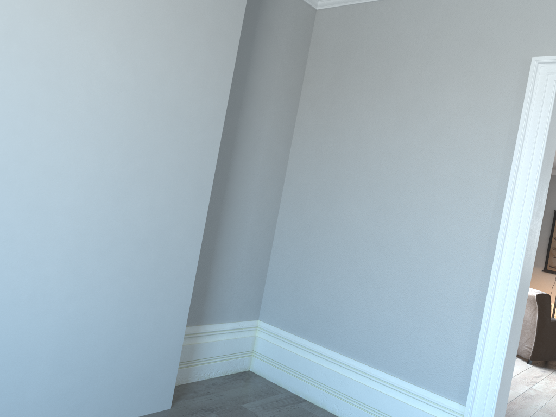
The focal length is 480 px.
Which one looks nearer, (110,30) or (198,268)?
(110,30)

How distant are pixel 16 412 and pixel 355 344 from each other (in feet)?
6.07

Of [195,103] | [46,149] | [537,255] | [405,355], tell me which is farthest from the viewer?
[537,255]

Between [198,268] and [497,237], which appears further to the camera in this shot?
[198,268]

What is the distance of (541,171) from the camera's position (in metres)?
2.42

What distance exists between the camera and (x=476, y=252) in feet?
8.46

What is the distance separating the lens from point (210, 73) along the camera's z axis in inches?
99.2

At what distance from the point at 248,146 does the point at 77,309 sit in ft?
4.98

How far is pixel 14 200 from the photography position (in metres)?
1.89

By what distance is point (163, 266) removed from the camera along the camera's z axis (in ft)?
8.10

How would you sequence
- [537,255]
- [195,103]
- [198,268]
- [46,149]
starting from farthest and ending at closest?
1. [537,255]
2. [198,268]
3. [195,103]
4. [46,149]

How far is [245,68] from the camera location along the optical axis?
3.07m

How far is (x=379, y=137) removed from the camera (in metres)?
3.04

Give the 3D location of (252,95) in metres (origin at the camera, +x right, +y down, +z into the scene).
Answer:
(-0.17, -0.72, 3.15)

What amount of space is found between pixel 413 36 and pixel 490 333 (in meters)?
1.79

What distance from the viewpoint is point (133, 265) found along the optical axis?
92.1 inches

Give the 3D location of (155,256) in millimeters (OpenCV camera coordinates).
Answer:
(-617, 255, 2426)

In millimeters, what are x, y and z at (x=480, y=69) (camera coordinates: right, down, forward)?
(1127, -759, 2684)

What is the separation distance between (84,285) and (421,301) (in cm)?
179

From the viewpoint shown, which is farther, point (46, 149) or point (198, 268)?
point (198, 268)

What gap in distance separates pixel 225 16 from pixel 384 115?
3.79 ft

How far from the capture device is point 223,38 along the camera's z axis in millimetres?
2551

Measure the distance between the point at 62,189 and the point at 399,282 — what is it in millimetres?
1895
